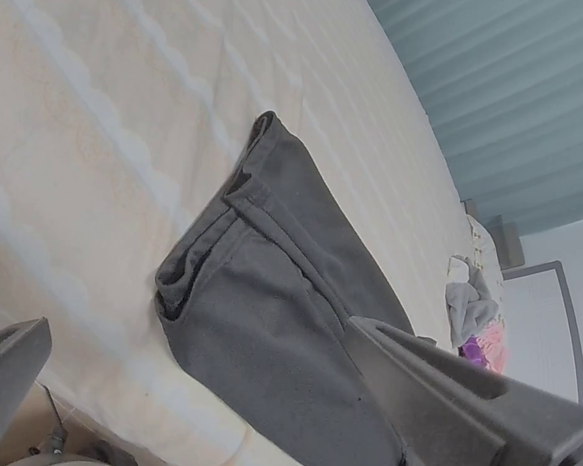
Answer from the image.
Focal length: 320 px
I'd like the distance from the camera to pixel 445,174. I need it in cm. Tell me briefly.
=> Somewhere near 130.3 cm.
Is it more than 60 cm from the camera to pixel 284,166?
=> no
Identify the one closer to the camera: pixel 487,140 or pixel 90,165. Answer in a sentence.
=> The closer one is pixel 90,165.
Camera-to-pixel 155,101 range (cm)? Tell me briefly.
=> About 17.2 cm from the camera.
